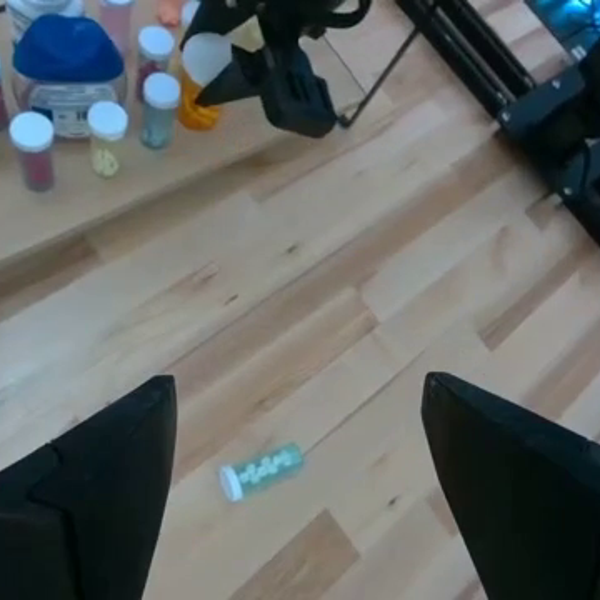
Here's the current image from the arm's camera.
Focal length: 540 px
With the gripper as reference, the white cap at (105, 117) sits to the left.
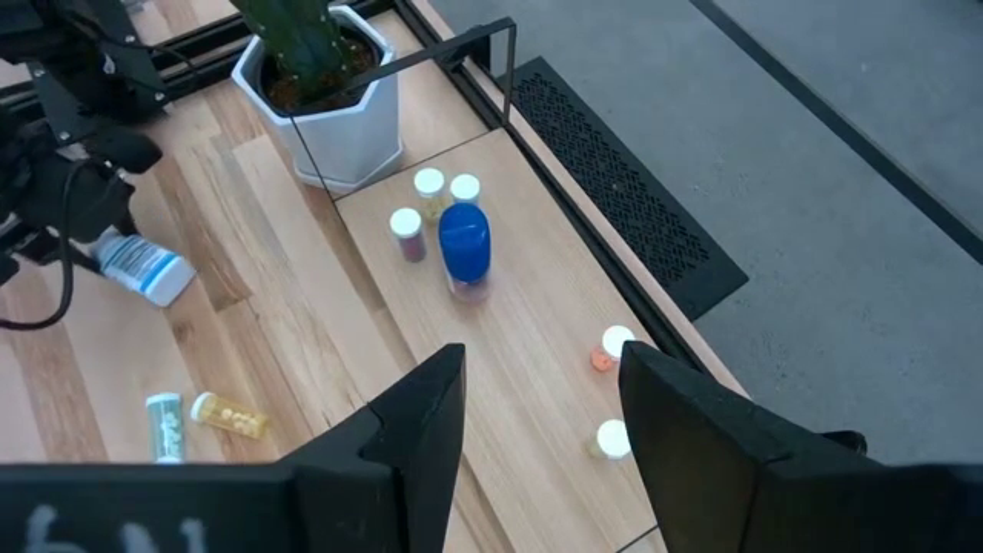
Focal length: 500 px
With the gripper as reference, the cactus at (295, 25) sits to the left.
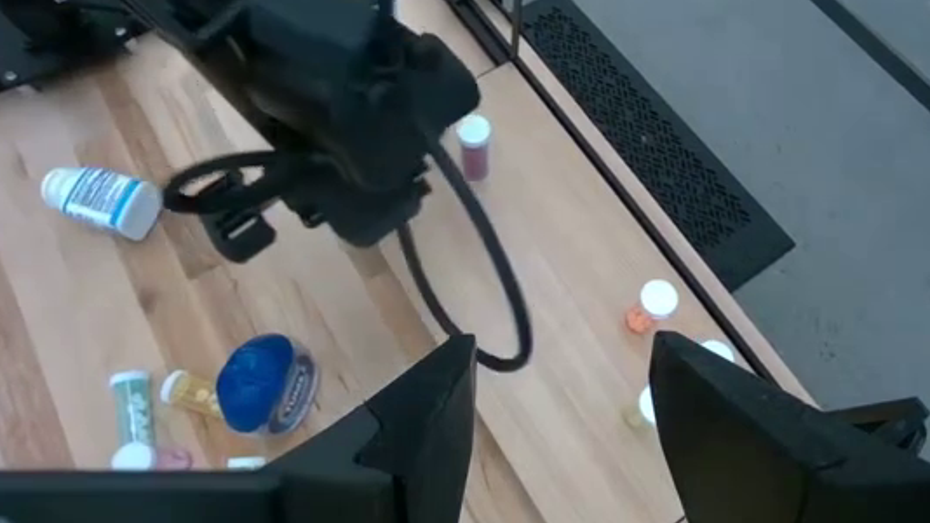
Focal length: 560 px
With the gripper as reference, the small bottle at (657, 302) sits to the right.
